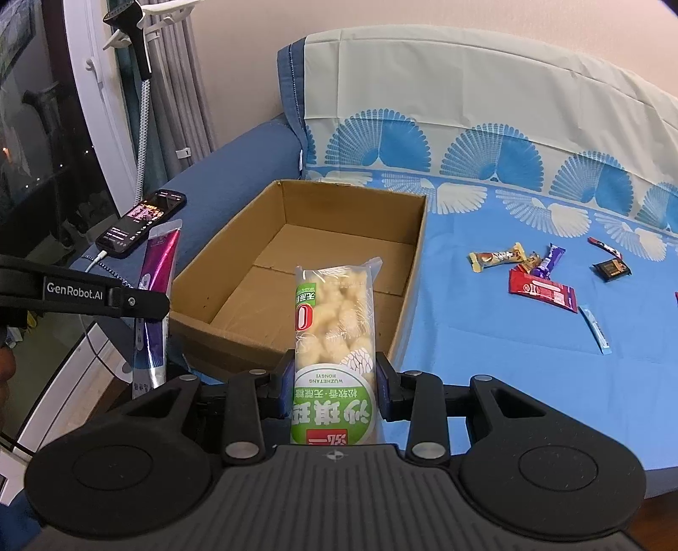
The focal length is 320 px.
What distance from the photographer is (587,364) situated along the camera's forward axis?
14.43 inches

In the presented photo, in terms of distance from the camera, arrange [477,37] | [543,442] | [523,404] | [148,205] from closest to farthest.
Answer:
[543,442]
[523,404]
[148,205]
[477,37]

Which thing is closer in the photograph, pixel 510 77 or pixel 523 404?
pixel 523 404

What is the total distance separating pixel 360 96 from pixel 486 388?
797mm

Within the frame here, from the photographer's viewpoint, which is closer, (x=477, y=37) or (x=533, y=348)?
(x=533, y=348)

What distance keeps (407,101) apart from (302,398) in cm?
76.9

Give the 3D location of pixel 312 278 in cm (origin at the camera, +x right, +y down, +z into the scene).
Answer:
(-1.1, -0.3, 15.6)

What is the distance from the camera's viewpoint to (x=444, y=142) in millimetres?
704

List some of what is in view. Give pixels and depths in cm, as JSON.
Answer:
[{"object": "red wrapper", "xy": [543, 290], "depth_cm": 47.9}, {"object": "thin blue stick", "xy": [596, 329], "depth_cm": 40.6}]

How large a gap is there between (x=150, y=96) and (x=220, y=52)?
14.32 inches

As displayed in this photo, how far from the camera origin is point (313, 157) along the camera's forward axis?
812 mm

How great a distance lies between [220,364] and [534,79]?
881 millimetres

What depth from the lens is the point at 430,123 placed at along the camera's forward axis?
2.260 ft

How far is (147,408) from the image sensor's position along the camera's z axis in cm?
7.1

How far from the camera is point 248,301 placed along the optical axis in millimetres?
485

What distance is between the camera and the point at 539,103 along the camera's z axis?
0.563 metres

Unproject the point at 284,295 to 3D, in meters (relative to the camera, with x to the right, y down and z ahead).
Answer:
(-0.081, 0.018, 0.493)

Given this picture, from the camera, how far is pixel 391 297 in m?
0.478
